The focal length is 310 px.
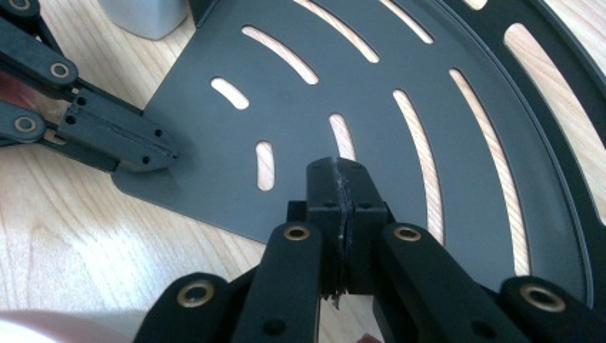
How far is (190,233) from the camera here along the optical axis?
13.2 centimetres

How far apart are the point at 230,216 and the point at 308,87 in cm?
7.9

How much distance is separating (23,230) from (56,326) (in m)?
0.04

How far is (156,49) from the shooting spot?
0.556 ft

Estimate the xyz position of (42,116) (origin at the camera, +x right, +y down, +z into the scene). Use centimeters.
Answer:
(-8.3, -1.8, 9.9)

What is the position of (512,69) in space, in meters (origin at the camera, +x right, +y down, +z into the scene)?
(0.119, -0.058, 0.175)

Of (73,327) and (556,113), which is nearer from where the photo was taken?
(73,327)

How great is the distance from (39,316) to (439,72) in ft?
0.72

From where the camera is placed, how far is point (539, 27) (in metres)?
0.15

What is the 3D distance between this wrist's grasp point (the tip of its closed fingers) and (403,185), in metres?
0.05

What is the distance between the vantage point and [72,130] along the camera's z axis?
103mm

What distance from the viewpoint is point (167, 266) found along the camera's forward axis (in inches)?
4.98

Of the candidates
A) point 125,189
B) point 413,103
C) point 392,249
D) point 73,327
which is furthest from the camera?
point 413,103

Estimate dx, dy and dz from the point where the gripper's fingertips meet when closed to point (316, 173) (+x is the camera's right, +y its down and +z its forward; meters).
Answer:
(-0.004, -0.006, -0.001)

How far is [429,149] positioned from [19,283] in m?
0.19

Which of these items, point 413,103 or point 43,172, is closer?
point 43,172

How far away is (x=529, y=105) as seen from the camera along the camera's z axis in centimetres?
17.0

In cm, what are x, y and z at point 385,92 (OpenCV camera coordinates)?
(4.5, -4.3, 17.0)

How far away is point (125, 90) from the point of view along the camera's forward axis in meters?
0.16

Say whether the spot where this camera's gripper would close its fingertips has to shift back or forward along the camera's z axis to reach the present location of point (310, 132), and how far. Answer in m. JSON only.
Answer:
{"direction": "forward", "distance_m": 0.044}

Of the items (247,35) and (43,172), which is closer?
(43,172)

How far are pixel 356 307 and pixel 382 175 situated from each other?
6.1 cm

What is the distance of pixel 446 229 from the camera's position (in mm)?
142

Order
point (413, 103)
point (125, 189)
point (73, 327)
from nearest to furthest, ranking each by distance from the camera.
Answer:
point (73, 327)
point (125, 189)
point (413, 103)

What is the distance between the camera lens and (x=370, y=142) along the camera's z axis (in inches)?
6.17

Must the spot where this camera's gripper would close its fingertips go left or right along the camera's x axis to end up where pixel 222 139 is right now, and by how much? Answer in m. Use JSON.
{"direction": "left", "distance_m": 0.048}

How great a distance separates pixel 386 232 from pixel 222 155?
9.6 centimetres
